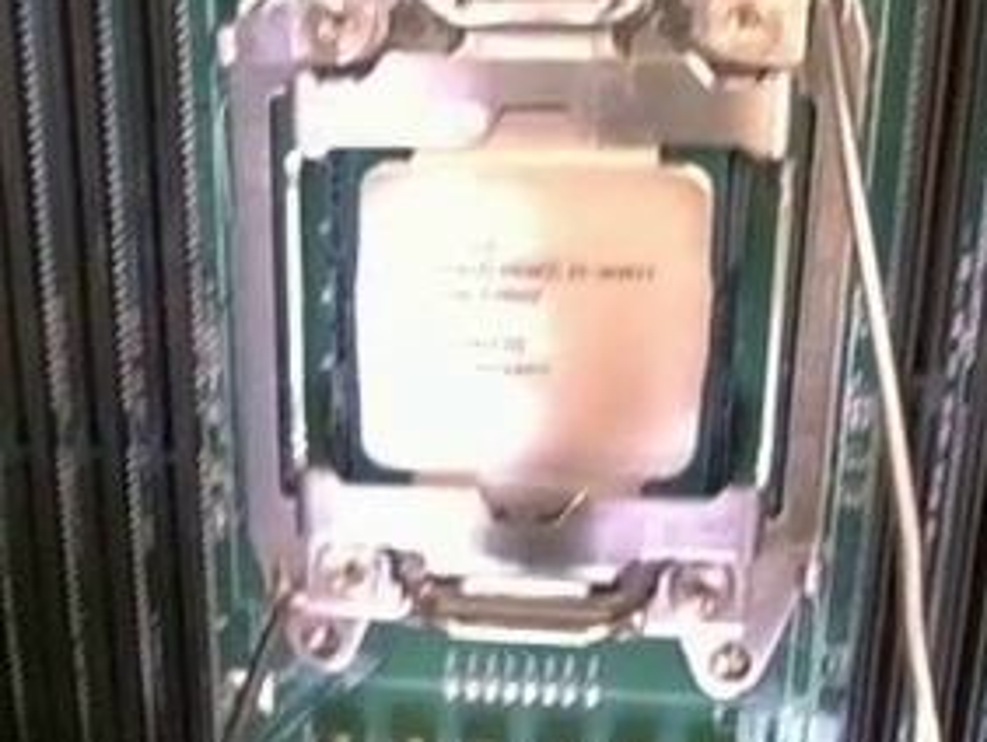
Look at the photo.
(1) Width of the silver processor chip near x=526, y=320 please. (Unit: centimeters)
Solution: About 4 cm
